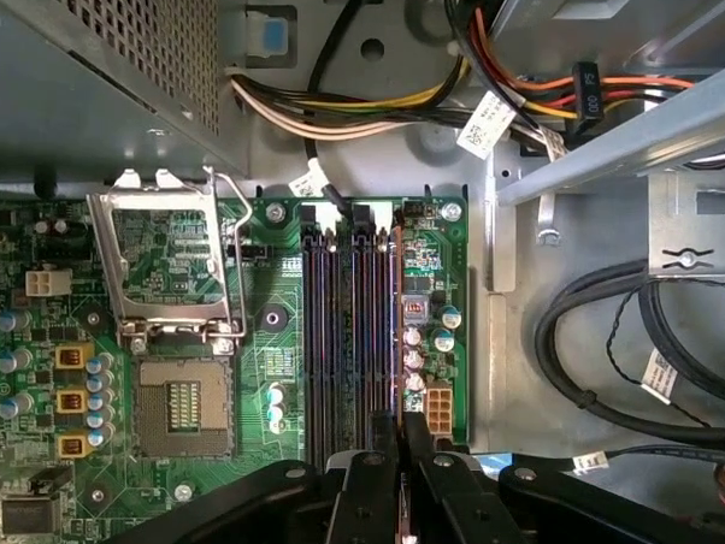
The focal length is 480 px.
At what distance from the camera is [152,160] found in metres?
0.161

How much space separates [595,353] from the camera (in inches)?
8.30

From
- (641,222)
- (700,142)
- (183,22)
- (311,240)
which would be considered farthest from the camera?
(641,222)

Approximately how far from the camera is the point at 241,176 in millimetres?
198

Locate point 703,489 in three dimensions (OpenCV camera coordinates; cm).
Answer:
(15.2, 9.7, 20.8)

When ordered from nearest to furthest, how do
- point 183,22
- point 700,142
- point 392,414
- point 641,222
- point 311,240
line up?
point 700,142 < point 183,22 < point 392,414 < point 311,240 < point 641,222

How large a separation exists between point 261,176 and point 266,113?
1.15 inches

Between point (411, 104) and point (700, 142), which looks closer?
point (700, 142)

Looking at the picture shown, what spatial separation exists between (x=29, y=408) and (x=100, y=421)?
0.113ft

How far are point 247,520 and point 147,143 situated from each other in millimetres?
108

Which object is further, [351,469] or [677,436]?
[677,436]

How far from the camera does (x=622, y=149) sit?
0.100 meters

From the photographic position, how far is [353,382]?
0.191m

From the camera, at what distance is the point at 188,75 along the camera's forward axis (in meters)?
0.137

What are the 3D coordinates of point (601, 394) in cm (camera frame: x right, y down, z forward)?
(10.7, 5.5, 21.0)

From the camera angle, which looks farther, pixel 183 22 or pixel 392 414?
pixel 392 414

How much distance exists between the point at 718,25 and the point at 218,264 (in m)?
0.185

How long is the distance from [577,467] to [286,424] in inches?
4.72

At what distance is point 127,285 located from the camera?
7.65 inches

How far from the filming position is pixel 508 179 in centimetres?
19.9

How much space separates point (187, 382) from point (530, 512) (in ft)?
0.477

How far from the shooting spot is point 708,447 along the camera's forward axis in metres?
0.184

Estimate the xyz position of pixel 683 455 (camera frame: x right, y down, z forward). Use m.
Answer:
(0.125, 0.071, 0.181)
